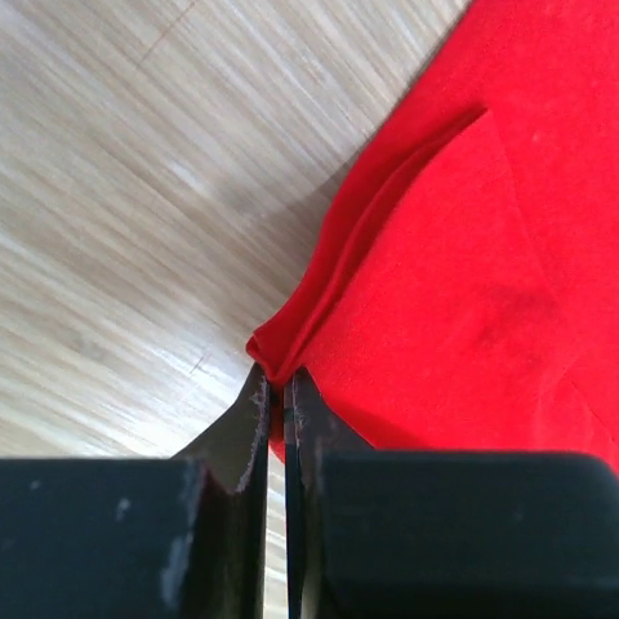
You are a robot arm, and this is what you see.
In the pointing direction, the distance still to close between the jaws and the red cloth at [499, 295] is 2 inches.
